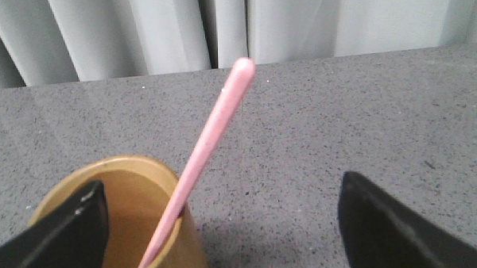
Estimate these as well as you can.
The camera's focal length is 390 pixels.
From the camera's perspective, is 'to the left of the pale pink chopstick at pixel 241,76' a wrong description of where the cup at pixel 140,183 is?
no
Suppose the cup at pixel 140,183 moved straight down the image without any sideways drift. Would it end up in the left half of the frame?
yes
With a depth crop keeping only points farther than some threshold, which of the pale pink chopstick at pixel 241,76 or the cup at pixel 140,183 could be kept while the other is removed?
the cup
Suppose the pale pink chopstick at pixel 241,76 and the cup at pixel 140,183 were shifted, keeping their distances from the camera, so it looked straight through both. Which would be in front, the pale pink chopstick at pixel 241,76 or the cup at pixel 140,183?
the pale pink chopstick
